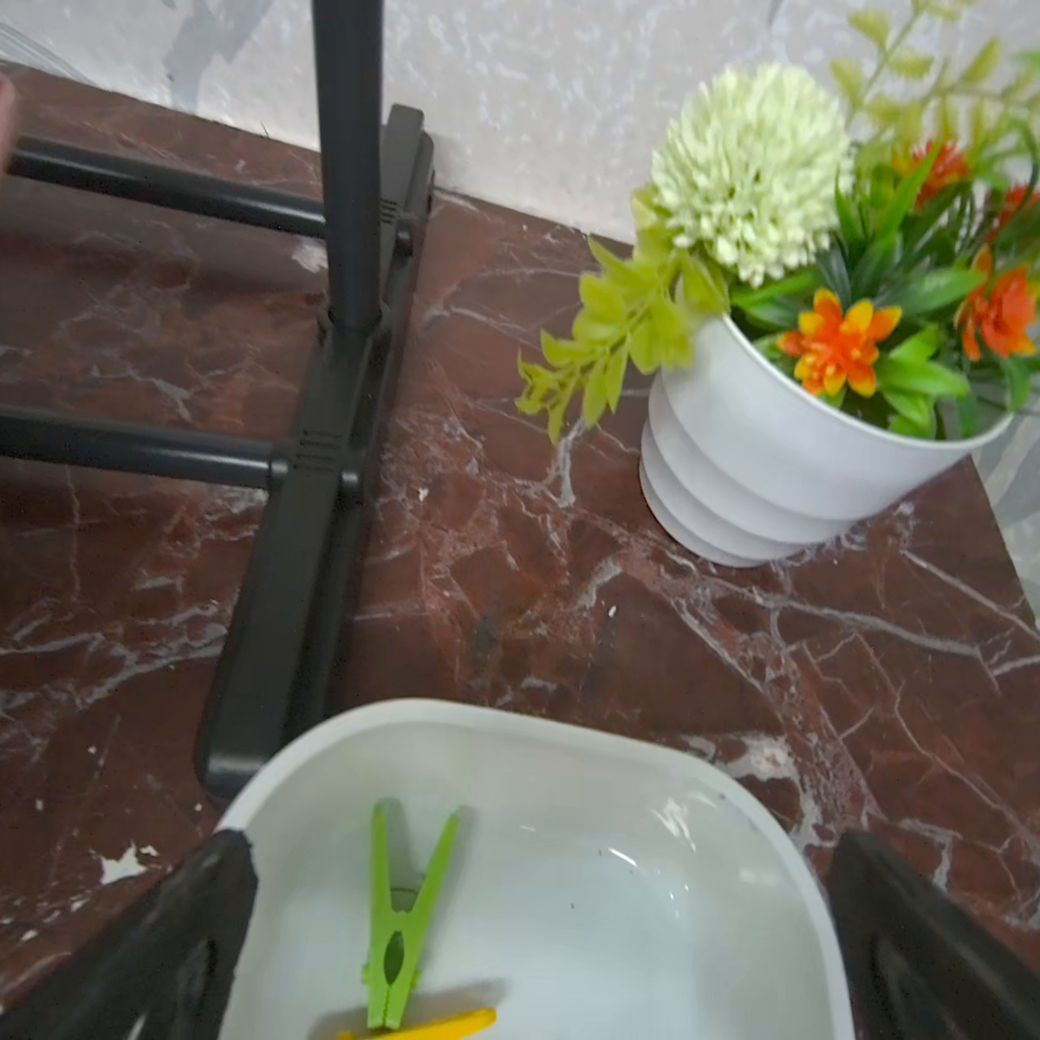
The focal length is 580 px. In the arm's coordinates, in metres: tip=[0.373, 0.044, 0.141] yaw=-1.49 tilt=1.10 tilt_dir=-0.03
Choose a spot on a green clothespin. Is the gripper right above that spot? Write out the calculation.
Green clothespin: pixel (402, 910)
Spot straight below the gripper: (463, 915)
Offset right in the picture ~ -0.020 m
Offset up in the picture ~ 0.001 m
Picture right, in the arm's axes = (cos(yaw), sin(yaw)) = (cos(-1.49), sin(-1.49)) = (0.081, -0.997)
Picture up, in the arm's axes = (-sin(yaw), cos(yaw)) = (0.997, 0.081)
Move = offset right * picture right + offset up * picture up = -0.020 * (0.081, -0.997) + 0.001 * (0.997, 0.081) = (-0.001, 0.020) m
New position = tip + move = (0.373, 0.044) + (-0.001, 0.020) = (0.372, 0.064) m
Length of the move = sqrt((-0.001)**2 + 0.020**2) = 0.02002 m
Lined up (within 0.02 m)? 0.02002 >= 0.02, so no
